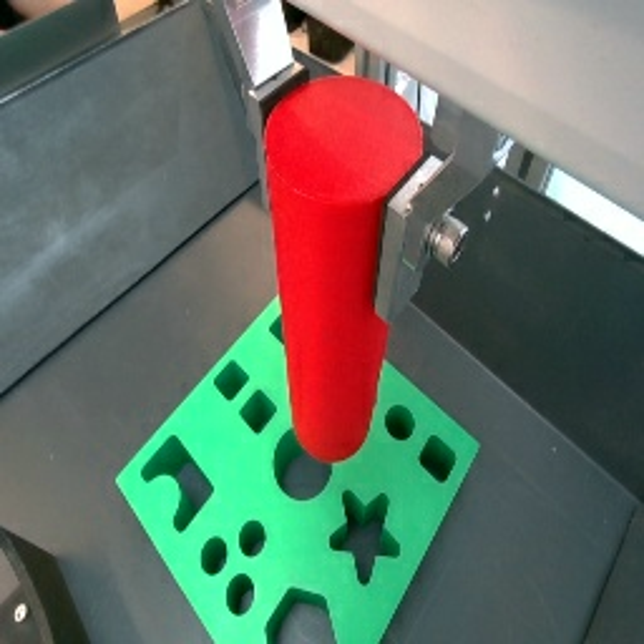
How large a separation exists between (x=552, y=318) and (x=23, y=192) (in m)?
0.567

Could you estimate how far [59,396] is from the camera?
44.3 cm

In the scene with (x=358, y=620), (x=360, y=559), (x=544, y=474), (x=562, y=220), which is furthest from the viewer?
(x=544, y=474)

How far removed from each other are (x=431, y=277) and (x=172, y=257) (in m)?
0.341

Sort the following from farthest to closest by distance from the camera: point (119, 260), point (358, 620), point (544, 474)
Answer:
point (119, 260), point (544, 474), point (358, 620)

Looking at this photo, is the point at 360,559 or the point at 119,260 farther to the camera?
the point at 119,260

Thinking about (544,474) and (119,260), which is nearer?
(544,474)

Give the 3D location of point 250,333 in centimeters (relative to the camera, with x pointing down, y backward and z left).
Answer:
(0.9, -41.0, 6.7)

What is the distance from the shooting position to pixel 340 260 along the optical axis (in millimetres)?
122

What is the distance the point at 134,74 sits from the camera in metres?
0.500

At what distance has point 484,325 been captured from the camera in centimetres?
41.7

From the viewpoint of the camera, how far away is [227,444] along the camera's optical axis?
355mm

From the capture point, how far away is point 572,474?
377 mm

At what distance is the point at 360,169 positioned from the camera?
0.114m

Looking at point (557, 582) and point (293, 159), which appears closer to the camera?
point (293, 159)

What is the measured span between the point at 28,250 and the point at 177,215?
0.579ft

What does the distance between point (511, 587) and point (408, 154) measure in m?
0.336

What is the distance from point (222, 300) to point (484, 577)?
36.0cm

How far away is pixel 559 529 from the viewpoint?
35.6 cm

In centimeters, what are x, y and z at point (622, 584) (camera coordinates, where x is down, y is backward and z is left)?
(16.2, -32.0, -25.2)

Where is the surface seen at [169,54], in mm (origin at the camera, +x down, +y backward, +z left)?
(-270, -523, 195)

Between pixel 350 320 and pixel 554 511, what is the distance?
0.334 meters

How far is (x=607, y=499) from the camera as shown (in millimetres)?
365
